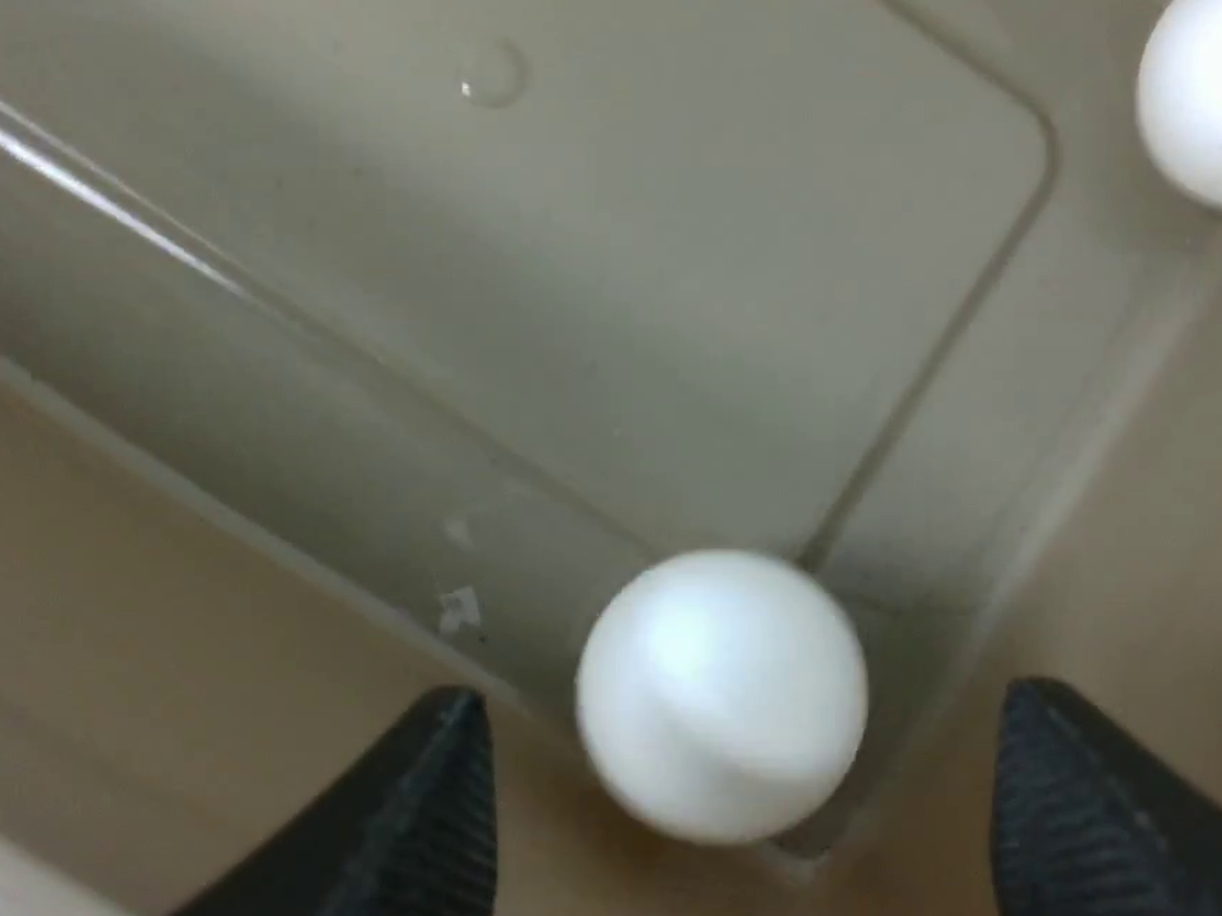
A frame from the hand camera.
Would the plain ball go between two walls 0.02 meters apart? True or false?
False.

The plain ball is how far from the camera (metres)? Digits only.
0.170

